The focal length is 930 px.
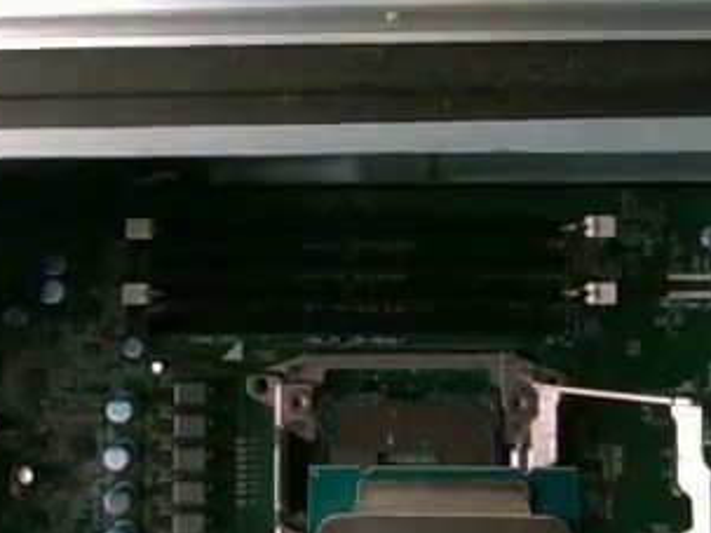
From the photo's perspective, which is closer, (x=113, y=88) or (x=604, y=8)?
(x=113, y=88)

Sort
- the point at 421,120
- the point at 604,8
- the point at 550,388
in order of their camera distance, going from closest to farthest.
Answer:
the point at 421,120 → the point at 550,388 → the point at 604,8

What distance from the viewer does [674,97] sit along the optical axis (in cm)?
15.0

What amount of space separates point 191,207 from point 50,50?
0.495ft

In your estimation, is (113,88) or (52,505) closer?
(113,88)

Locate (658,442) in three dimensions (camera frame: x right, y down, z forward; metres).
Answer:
(0.096, 0.056, 0.297)

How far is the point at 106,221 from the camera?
12.15 inches

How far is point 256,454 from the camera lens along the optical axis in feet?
0.997

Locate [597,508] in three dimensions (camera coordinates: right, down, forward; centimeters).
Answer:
(7.7, 7.7, 29.8)

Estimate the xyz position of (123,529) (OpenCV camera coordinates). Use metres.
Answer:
(-0.074, 0.083, 0.301)

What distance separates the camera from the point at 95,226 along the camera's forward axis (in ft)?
1.013

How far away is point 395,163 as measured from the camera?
27.2 cm

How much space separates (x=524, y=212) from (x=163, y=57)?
16.8 centimetres

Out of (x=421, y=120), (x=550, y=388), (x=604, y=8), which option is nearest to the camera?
(x=421, y=120)

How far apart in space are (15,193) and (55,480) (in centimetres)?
9.5

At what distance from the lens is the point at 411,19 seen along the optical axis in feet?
1.076

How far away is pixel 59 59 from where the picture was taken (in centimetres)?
15.8

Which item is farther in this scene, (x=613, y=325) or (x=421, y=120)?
(x=613, y=325)

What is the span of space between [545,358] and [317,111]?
0.169m

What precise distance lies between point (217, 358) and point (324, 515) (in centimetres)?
15.4

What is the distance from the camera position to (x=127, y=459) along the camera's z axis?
0.982 feet

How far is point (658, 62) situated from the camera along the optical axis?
15.0 centimetres

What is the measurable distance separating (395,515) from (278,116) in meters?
0.068
